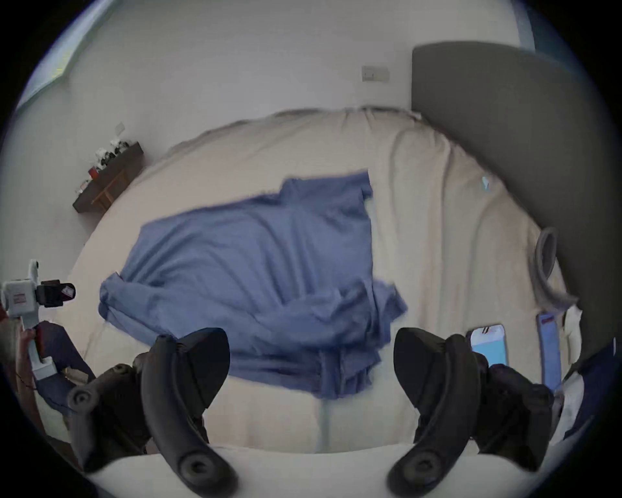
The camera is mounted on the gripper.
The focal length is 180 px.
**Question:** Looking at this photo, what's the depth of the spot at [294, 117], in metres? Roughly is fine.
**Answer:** 0.92

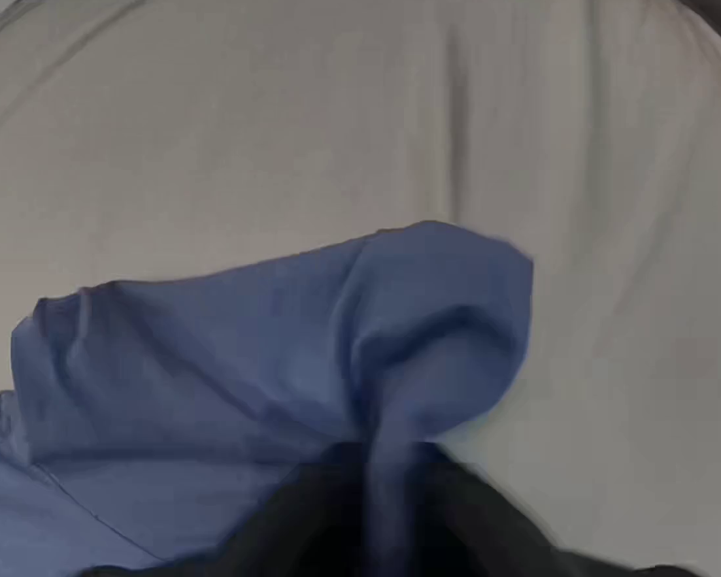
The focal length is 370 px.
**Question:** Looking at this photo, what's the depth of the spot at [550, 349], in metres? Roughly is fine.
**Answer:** 0.12

